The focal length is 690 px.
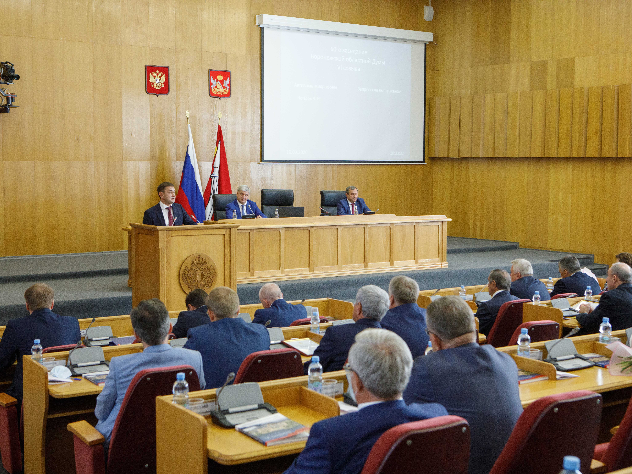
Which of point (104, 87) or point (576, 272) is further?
point (104, 87)

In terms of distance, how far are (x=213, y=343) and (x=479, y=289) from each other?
12.4ft

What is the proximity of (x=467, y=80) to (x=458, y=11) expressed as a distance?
1.22 m

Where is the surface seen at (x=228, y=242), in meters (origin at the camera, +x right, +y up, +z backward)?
(-0.80, -0.05, -6.35)

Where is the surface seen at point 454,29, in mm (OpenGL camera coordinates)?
(2401, 3600, -11934)

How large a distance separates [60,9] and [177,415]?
8053mm

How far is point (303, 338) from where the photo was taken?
4.37 meters

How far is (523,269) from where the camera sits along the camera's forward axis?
5686 mm

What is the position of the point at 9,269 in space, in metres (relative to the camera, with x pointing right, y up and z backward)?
(-3.52, -0.37, -8.01)

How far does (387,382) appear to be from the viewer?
6.45ft

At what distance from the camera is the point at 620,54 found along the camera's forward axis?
9720mm

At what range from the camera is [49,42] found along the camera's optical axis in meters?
9.02

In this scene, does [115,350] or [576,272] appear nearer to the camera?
[115,350]

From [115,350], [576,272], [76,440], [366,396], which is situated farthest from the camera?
[576,272]

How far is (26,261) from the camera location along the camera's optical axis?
8.68m

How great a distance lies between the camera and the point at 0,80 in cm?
852

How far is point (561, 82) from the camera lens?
10467 mm

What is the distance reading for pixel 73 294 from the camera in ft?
22.5

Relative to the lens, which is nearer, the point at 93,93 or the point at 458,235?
the point at 93,93

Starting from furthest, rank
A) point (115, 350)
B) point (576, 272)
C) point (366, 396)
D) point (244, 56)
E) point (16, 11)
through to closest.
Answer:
point (244, 56)
point (16, 11)
point (576, 272)
point (115, 350)
point (366, 396)

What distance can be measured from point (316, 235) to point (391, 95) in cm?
447

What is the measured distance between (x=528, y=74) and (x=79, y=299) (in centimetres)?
774

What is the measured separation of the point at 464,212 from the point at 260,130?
3923mm
